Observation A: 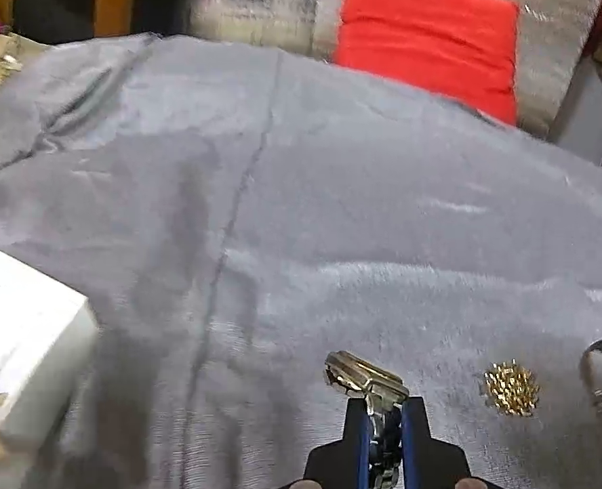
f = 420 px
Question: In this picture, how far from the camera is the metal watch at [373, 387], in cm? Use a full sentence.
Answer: The metal watch at [373, 387] has a depth from the camera of 12.3 cm.

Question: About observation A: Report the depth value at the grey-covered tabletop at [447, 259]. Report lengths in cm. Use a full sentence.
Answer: The distance from the camera to the grey-covered tabletop at [447, 259] is 32.1 cm.

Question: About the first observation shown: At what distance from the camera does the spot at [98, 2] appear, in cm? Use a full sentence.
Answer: The range from the camera to the spot at [98, 2] is 70.7 cm.

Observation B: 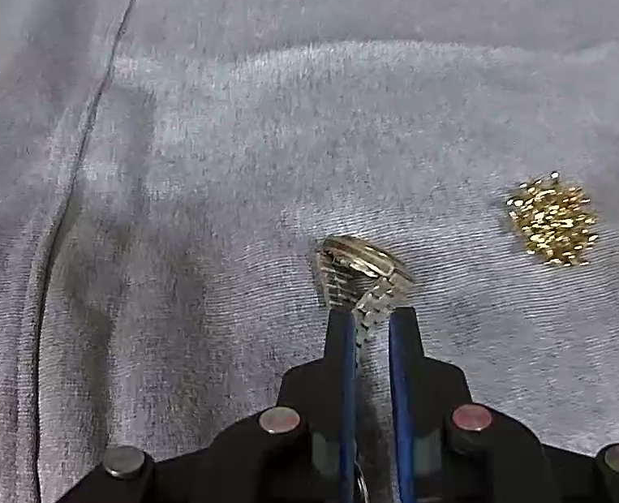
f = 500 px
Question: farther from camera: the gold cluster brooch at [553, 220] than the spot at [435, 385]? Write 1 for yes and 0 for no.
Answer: 1

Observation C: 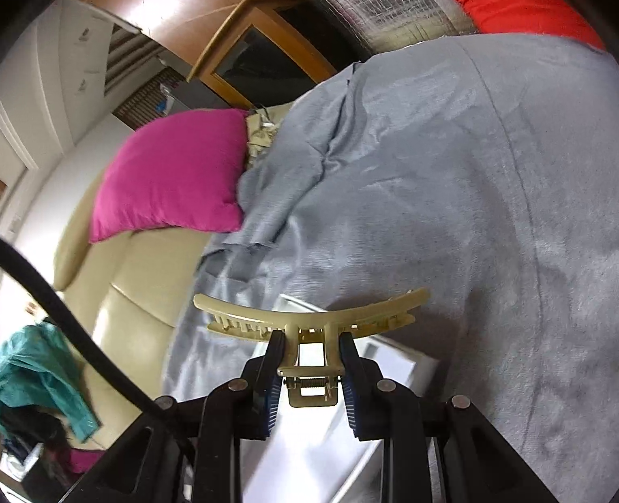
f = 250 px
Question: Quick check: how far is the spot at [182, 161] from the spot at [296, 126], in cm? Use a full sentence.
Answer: The direct distance between the spot at [182, 161] and the spot at [296, 126] works out to 24.3 cm.

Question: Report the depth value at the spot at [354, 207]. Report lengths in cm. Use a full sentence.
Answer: The image puts the spot at [354, 207] at a depth of 28.8 cm.

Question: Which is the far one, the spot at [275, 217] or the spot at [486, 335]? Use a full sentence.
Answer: Between the spot at [275, 217] and the spot at [486, 335], the object deeper in the scene is the spot at [275, 217].

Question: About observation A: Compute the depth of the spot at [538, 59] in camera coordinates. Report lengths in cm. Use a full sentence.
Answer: The spot at [538, 59] sits 85.3 cm from the camera.

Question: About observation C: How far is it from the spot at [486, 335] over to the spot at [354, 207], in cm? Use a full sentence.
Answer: Measured in 3D, the distance from the spot at [486, 335] to the spot at [354, 207] is 20.5 cm.

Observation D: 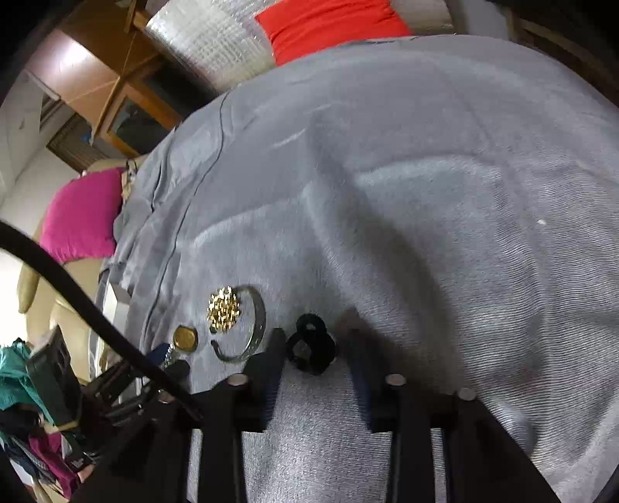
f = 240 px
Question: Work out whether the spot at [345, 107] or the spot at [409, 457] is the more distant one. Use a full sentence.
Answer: Of the two, the spot at [345, 107] and the spot at [409, 457], the farther is the spot at [345, 107].

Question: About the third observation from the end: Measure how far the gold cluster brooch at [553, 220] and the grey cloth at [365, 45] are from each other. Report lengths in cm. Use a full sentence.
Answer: The Euclidean distance from the gold cluster brooch at [553, 220] to the grey cloth at [365, 45] measures 12.8 cm.

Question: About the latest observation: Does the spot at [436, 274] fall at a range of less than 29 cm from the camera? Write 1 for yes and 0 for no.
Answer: 1

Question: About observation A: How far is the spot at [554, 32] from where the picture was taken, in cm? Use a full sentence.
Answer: The range from the camera to the spot at [554, 32] is 79.8 cm.

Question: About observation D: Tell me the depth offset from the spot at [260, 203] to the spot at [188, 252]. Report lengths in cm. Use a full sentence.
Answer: The front-to-back separation from the spot at [260, 203] back to the spot at [188, 252] is 6.4 cm.

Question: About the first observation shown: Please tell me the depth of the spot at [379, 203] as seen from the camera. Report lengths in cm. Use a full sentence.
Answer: In camera coordinates, the spot at [379, 203] has a depth of 38.8 cm.

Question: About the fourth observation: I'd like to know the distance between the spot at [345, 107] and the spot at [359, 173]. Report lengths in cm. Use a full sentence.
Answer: The actual distance between the spot at [345, 107] and the spot at [359, 173] is close to 13.8 cm.

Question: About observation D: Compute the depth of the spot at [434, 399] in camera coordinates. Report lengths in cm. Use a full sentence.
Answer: From the lens, the spot at [434, 399] is about 6.8 cm away.

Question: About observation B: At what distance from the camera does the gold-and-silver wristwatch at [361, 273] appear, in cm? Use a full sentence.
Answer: The gold-and-silver wristwatch at [361, 273] appears at a camera distance of 15.5 cm.

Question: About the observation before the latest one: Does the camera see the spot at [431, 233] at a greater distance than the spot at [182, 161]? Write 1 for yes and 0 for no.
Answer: 0

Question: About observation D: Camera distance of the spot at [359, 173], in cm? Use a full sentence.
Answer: The camera sees the spot at [359, 173] at a depth of 17.4 cm.

